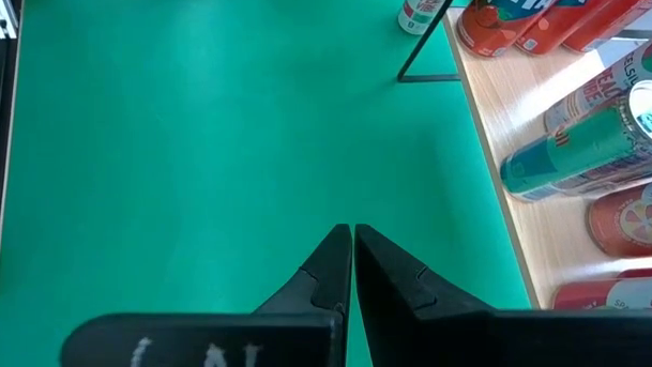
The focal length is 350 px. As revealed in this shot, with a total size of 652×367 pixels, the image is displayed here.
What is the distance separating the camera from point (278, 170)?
0.463 meters

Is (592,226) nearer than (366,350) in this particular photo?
Yes

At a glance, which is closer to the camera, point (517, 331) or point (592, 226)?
point (517, 331)

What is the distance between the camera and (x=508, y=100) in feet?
1.255

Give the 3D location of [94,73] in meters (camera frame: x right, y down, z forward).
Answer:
(-0.308, -0.147, 0.458)

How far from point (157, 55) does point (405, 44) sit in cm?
37.8

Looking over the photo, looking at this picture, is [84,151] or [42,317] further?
[84,151]

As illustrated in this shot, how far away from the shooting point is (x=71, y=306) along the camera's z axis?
37.3cm

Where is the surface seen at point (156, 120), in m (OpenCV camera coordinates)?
(-0.222, -0.083, 0.454)

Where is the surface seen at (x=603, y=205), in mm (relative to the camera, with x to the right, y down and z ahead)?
(279, 23, 346)

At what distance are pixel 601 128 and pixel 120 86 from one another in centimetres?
52.4

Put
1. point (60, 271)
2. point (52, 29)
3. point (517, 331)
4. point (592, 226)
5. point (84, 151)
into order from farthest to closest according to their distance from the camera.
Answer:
1. point (52, 29)
2. point (84, 151)
3. point (60, 271)
4. point (592, 226)
5. point (517, 331)

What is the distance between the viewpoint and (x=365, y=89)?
0.527 m

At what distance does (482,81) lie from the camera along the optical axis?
15.05 inches

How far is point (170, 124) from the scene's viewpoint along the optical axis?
456 mm

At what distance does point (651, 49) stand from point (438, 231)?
0.946 feet

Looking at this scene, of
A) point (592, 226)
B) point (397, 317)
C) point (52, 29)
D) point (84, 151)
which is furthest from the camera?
point (52, 29)

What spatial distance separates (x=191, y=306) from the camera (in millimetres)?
395

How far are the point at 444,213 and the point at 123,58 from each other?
1.622 feet

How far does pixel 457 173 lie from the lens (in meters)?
0.512

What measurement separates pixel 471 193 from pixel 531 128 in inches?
5.90

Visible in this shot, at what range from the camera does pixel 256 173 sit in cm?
45.7

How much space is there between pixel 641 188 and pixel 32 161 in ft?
2.123
